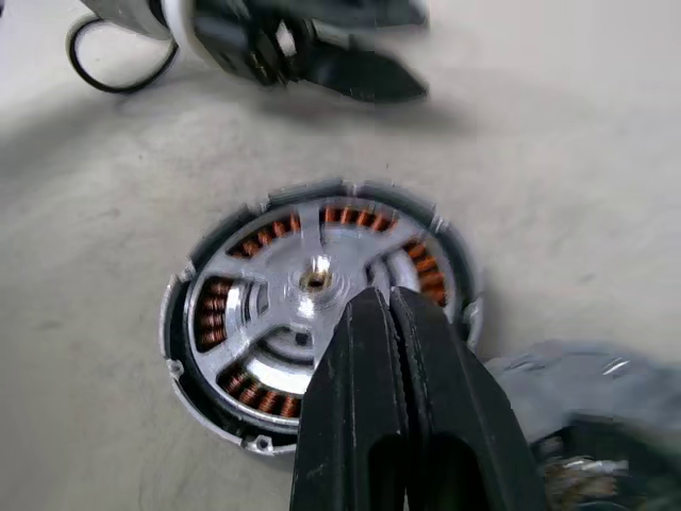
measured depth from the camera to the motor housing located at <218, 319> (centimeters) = 13
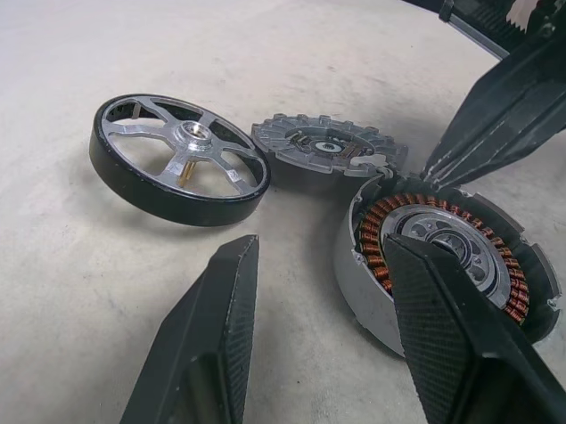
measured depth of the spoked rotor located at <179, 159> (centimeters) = 14
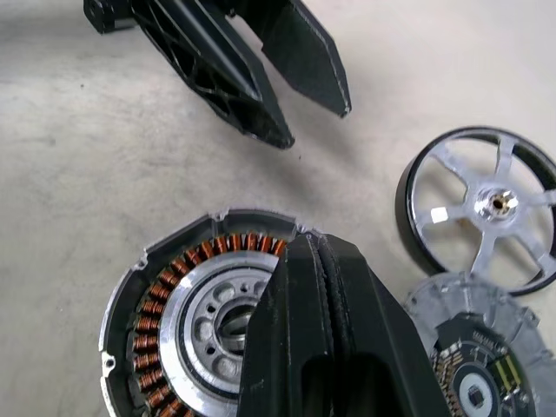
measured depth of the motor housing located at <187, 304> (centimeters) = 12
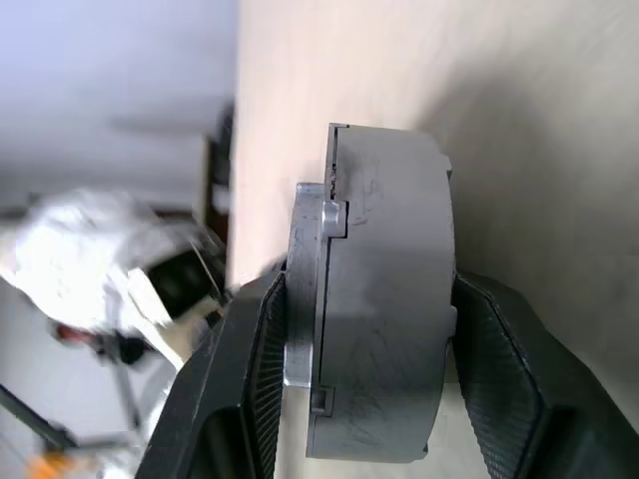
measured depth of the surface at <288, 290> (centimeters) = 9
